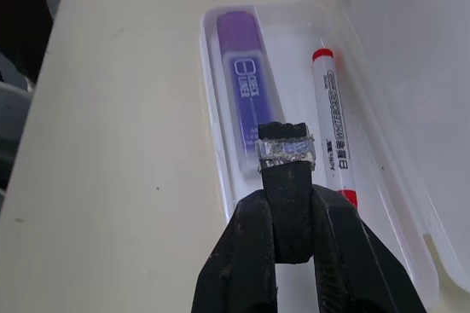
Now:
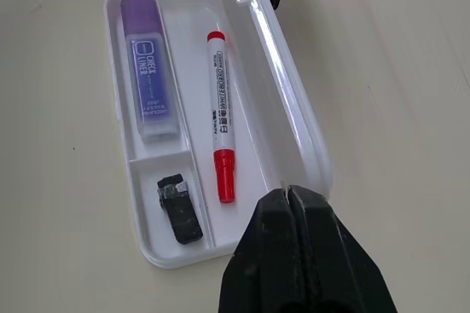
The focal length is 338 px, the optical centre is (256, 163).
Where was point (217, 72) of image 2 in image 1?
[330, 94]
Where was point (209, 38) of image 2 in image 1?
[315, 57]
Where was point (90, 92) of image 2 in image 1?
[183, 117]
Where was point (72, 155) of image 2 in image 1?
[162, 191]
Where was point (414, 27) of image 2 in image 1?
out of view
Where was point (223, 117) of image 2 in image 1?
[342, 149]
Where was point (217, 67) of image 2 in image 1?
[329, 89]
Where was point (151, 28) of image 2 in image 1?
[251, 45]
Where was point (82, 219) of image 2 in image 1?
[171, 272]
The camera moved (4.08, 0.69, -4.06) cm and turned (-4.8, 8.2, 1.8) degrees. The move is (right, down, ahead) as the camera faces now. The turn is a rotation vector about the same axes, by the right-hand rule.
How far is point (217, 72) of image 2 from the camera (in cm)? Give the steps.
Match in image 1: (330, 94)
Lens distortion: small
Without the rotation = (330, 94) rotated by (4.8, -8.2, -1.8) degrees = (279, 64)
Disparity in x = 279 - 217 = 62 px
Pixels from centre = 279 - 256 = 23 px
Depth = (focal length · move right - pixels from centre · move ahead) / disparity = (338 · 4.08 - 23 · (-4.06)) / 62 = (1379.04 - (-93.38)) / 62 = 1472.42 / 62 = 23.7 cm
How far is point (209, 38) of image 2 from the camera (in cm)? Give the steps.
Match in image 1: (315, 57)
Lens distortion: small
Without the rotation = (315, 57) rotated by (4.8, -8.2, -1.8) degrees = (263, 26)
Disparity in x = 263 - 209 = 54 px
Pixels from centre = 263 - 256 = 7 px
Depth = (focal length · move right - pixels from centre · move ahead) / disparity = (338 · 4.08 - 7 · (-4.06)) / 54 = (1379.04 - (-28.42)) / 54 = 1407.46 / 54 = 26.1 cm
